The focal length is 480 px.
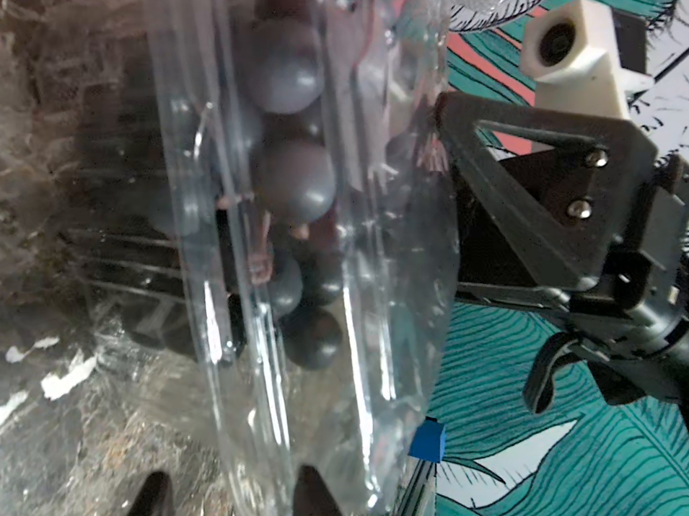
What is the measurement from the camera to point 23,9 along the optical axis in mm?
95

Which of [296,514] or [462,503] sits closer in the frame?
[296,514]

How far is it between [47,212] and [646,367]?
0.264m

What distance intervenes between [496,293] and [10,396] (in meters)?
0.188

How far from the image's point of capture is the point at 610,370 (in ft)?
0.920

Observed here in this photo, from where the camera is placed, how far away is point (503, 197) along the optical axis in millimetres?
189

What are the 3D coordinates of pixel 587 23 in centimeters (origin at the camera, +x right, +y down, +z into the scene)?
(10.2, -9.7, 23.7)

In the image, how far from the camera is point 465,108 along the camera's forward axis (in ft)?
0.605

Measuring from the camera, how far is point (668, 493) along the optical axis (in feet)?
2.218

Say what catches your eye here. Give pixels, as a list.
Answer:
- dark grapes (290,76)

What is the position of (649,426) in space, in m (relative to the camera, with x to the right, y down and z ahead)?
(0.333, 0.176, 0.673)

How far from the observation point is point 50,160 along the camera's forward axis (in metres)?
0.106

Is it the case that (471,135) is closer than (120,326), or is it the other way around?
(120,326)

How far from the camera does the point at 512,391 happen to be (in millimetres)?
713

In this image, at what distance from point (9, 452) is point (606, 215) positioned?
0.198 metres

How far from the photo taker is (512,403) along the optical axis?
71.4 centimetres

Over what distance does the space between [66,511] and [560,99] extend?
0.253 metres

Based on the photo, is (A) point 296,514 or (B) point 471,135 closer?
(A) point 296,514
